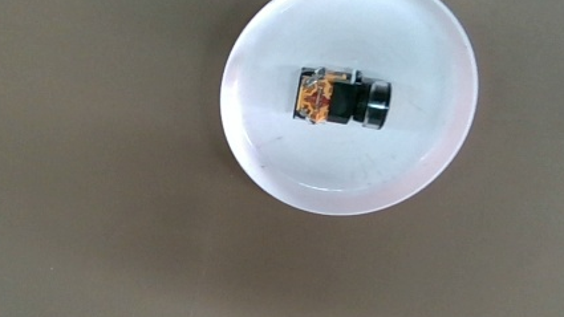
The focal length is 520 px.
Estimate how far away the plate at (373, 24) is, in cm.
37.2
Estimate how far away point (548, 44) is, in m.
0.355
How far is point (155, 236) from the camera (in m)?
0.476
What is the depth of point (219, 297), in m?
0.499
